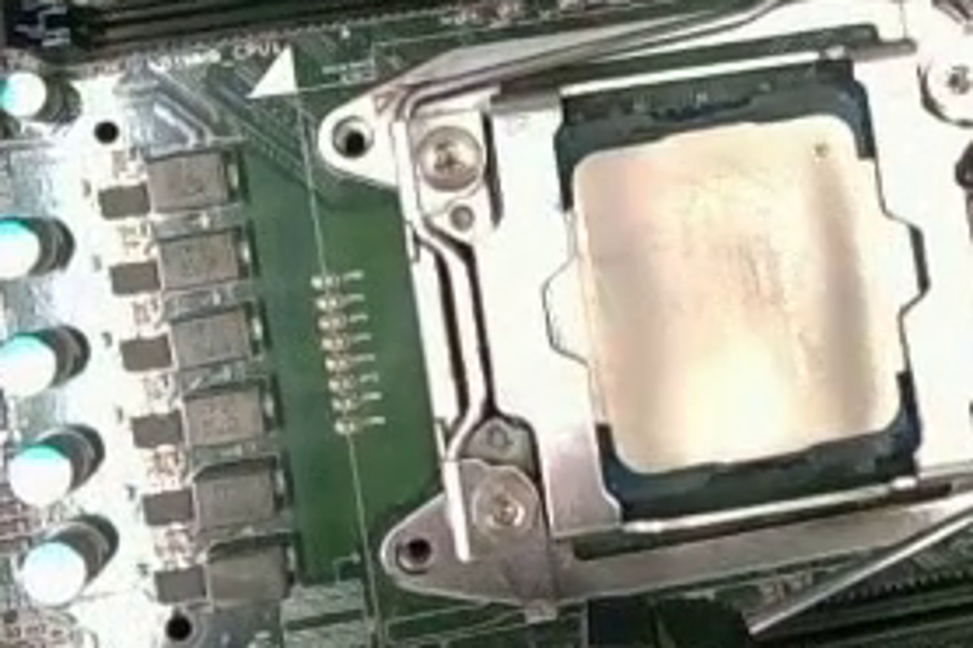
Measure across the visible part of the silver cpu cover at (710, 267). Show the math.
Real span: about 7.5 cm
Opposite edges: (666, 27), (767, 571)
Span in the image = sqrt((767 - 666)^2 + (571 - 27)^2) = 553 px
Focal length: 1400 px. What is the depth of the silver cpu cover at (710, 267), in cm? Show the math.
Distance from the camera = focal length * real span / span in the image = 1400 * 7.5 / 553 = 19.0 cm
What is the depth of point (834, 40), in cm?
19.1
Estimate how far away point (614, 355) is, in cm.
18.1
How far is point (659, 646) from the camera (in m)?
0.14
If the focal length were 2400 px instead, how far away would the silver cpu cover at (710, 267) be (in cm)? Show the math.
Distance from the camera = focal length * real span / span in the image = 2400 * 7.5 / 553 = 32.5 cm
